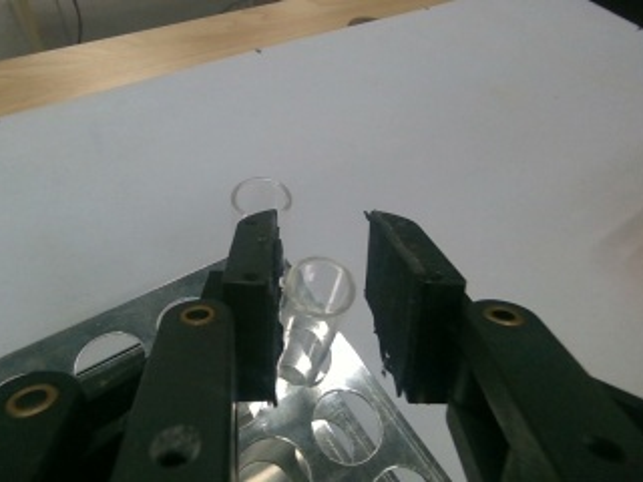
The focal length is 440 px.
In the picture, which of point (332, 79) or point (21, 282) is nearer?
point (21, 282)

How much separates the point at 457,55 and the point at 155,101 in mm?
268

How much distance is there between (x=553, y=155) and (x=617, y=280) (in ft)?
0.346

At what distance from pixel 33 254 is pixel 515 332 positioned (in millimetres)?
221

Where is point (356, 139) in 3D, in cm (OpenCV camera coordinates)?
(2.3, -7.0, 30.4)

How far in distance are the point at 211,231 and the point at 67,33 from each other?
1.523 metres

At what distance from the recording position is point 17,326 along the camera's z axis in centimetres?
18.2

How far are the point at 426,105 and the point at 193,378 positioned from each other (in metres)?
0.326

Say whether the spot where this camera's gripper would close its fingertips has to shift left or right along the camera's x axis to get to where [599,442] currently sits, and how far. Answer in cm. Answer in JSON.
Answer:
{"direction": "right", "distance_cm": 3.2}

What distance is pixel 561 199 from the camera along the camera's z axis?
0.301 meters

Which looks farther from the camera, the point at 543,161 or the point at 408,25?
the point at 408,25

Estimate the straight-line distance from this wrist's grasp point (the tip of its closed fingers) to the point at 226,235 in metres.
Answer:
0.132

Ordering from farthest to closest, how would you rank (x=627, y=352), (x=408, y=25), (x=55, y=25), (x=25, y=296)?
(x=55, y=25), (x=408, y=25), (x=627, y=352), (x=25, y=296)

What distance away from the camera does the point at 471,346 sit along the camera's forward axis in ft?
0.231

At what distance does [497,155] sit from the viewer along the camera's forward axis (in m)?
0.319

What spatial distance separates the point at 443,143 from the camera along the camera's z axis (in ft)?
1.038

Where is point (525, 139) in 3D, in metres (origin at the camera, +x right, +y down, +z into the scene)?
(0.149, -0.075, 0.335)

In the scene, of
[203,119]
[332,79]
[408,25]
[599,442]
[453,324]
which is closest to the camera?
[599,442]

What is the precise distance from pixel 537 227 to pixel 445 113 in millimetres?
114

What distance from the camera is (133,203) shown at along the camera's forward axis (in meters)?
0.236

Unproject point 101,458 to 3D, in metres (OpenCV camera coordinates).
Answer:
(-0.031, 0.031, 0.058)

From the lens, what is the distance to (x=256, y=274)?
0.256 ft

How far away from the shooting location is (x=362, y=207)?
0.869 feet

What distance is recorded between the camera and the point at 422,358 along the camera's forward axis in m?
0.079

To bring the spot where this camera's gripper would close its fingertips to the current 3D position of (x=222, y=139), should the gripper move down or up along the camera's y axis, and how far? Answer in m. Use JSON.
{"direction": "up", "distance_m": 0.073}

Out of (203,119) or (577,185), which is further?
(577,185)

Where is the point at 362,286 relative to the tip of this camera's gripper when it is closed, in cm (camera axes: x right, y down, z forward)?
(2.2, 1.7, 11.6)
